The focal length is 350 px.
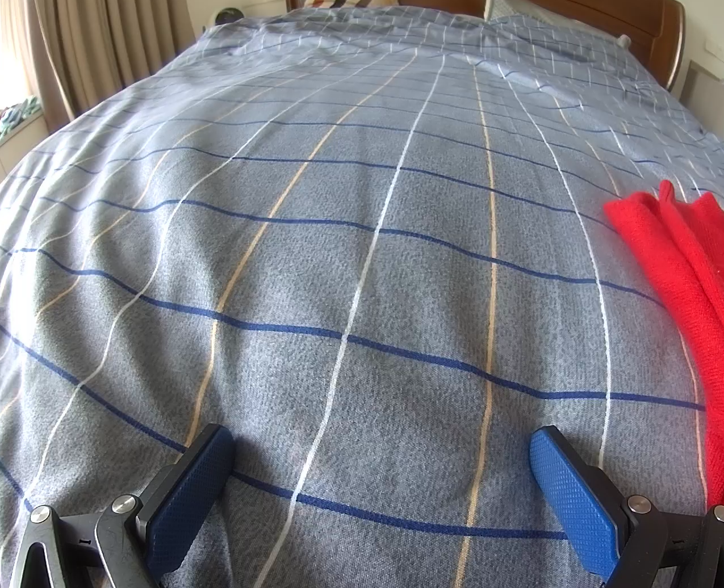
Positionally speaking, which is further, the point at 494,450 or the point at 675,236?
the point at 675,236

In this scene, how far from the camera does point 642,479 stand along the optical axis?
7.2cm

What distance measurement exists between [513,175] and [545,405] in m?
0.138

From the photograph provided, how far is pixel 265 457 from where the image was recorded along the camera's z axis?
0.082m

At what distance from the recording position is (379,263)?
129 mm

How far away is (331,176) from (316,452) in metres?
0.132

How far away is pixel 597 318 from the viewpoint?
0.114 m

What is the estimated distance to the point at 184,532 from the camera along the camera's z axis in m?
0.059

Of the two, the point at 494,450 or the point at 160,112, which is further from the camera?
the point at 160,112

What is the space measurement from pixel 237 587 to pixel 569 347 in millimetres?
125

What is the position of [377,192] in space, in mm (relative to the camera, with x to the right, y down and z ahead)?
(7, -47, 160)

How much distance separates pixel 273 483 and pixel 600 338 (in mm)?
120

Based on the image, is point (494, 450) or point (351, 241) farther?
point (351, 241)

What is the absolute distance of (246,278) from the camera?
12.3 cm

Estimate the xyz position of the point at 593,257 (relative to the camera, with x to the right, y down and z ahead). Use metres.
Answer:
(0.106, -0.019, 0.137)

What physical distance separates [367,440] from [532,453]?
4.7 centimetres

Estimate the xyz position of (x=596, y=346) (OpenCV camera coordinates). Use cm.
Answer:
(8.5, 1.7, 10.6)

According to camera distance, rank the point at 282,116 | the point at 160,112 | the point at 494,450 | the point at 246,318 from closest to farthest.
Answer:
the point at 494,450, the point at 246,318, the point at 282,116, the point at 160,112

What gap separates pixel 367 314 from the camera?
11.3 centimetres

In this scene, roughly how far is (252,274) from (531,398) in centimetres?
10.3

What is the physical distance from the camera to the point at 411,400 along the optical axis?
93mm

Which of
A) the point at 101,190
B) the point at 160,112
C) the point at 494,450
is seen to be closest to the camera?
the point at 494,450

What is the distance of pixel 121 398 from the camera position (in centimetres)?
9.5
